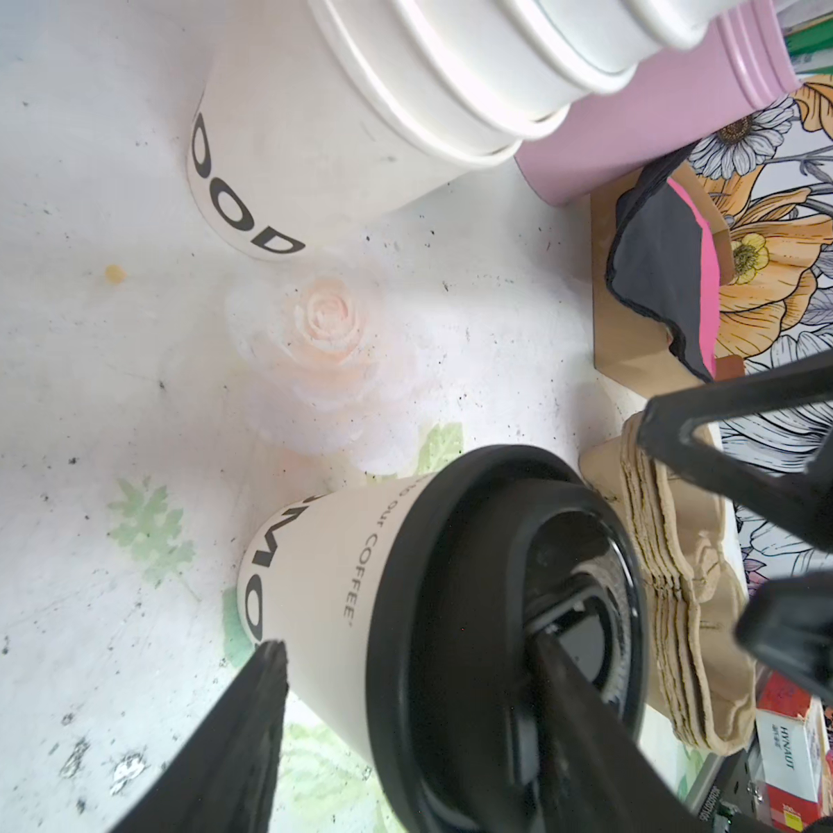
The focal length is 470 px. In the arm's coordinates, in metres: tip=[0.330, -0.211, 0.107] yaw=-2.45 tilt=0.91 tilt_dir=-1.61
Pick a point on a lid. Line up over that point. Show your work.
Lid: at (482, 613)
Spot straight below the gripper: (398, 661)
Offset right in the image ≈ 0.009 m
Offset up in the image ≈ 0.011 m
Image right, in the arm's axes = (cos(yaw), sin(yaw)) = (cos(-2.45), sin(-2.45)) = (-0.770, -0.638)
Image up, in the arm's axes = (-sin(yaw), cos(yaw)) = (0.638, -0.770)
Move = offset right × image right + offset up × image up = 0.009 × (-0.770, -0.638) + 0.011 × (0.638, -0.770) = (0.000, -0.014) m
Target = tip + move = (0.330, -0.211) + (0.000, -0.014) = (0.330, -0.225) m
Distance to move = √(0.000² + (-0.014)²) = 0.014 m
Lined up to begin with (within 0.02 m)? 0.014 < 0.02, so yes
